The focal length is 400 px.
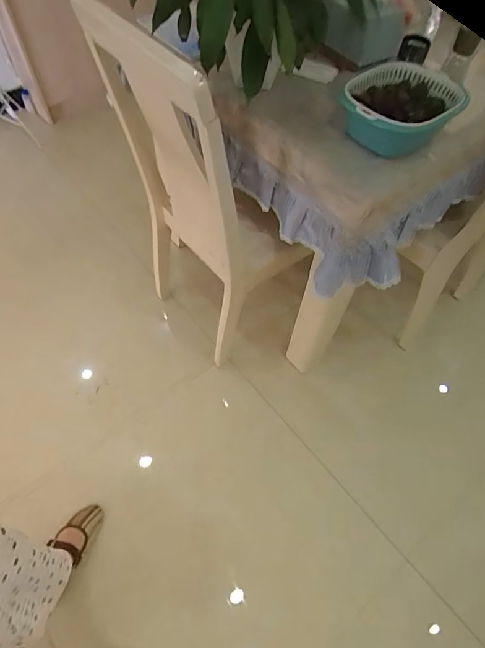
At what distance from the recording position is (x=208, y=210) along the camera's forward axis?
0.971 meters

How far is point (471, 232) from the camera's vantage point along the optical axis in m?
1.056

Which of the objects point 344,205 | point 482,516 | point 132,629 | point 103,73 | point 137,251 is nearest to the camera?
point 344,205

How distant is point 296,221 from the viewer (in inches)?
35.16

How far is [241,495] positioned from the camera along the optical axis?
3.952 ft

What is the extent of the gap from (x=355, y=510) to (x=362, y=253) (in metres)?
0.750

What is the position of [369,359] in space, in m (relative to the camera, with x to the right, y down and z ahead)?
(0.422, 0.119, 1.340)

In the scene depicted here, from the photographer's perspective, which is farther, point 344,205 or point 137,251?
point 137,251

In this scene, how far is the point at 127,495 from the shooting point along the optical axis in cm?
121.6

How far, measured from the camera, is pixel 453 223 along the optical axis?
112.6 cm

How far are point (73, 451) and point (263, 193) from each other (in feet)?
3.438

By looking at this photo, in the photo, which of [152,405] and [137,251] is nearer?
[152,405]

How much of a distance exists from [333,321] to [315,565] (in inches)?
26.87

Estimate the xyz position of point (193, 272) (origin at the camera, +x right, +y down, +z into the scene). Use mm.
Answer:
(-188, -198, 1538)

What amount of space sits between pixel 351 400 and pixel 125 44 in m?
1.066

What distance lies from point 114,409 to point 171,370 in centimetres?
22.5

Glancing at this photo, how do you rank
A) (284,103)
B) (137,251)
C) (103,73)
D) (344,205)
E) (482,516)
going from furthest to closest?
(137,251) → (482,516) → (284,103) → (103,73) → (344,205)

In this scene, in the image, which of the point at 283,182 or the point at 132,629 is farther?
the point at 132,629

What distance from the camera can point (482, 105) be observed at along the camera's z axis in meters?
1.181

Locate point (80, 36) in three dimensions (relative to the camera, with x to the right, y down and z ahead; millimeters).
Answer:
(-622, -1105, 1544)

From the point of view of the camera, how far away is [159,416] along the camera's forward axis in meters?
1.332

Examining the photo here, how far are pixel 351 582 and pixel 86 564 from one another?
0.719m

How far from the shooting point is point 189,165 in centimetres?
89.4
